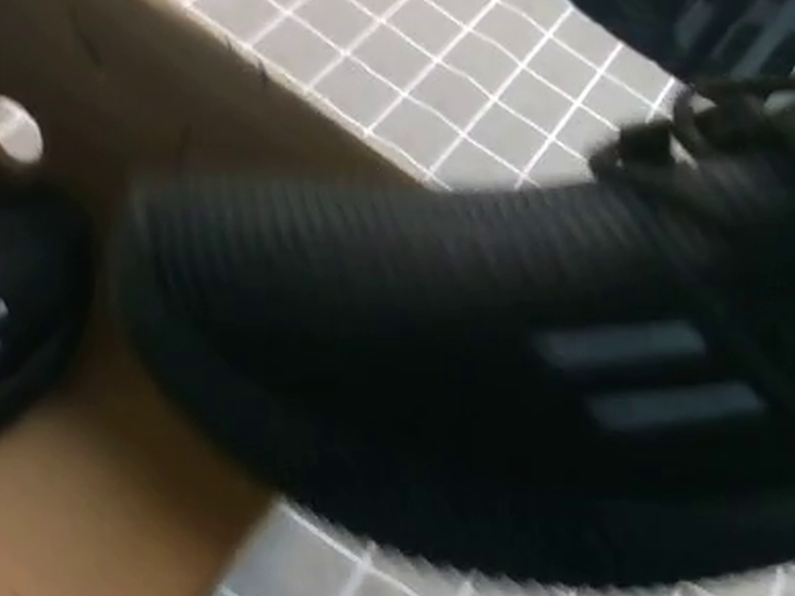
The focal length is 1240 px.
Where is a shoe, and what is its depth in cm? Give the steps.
Position in the image: (611, 381)
Endpoints: (501, 193), (558, 582)
Apparent span = √((558 − 501)² + (582 − 193)²) = 393 px
True span ≈ 6.7 cm
Depth = focal length × true span ÷ apparent span = 1240 × 6.7 ÷ 393 = 21.1 cm
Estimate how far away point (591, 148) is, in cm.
70.8
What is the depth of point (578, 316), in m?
0.201
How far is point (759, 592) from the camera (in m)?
0.539
